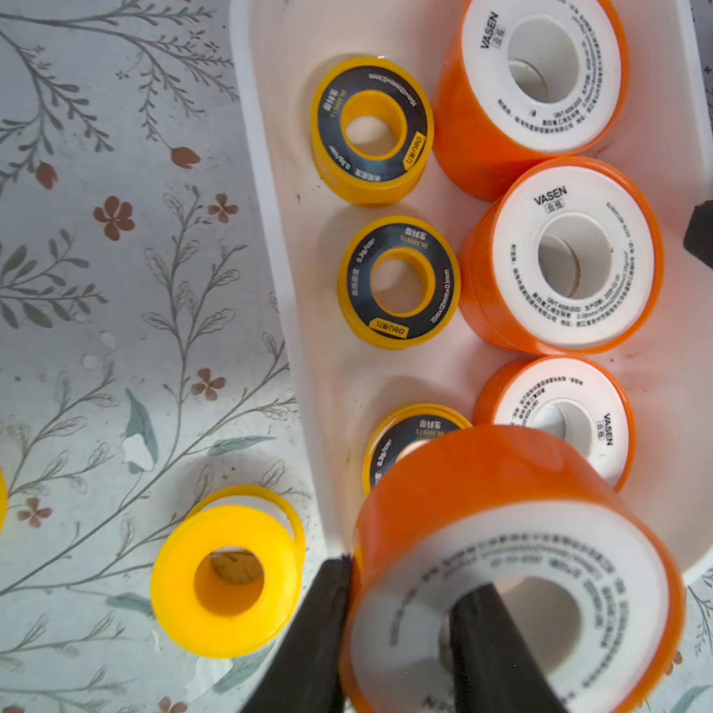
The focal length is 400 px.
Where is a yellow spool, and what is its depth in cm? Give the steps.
Position in the image: (365, 87)
Endpoints: (312, 134), (433, 127)
Size in pixels = √((433 − 312)² + (134 − 127)²) = 121 px
Physical size ≈ 5.4 cm
Depth = focal length × physical size ÷ size in pixels = 400 × 5.4 ÷ 121 = 17.9 cm
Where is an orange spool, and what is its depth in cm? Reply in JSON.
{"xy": [528, 518], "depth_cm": 6.6}
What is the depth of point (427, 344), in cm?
19.3
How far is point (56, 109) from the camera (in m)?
0.172
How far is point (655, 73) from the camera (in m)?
0.158
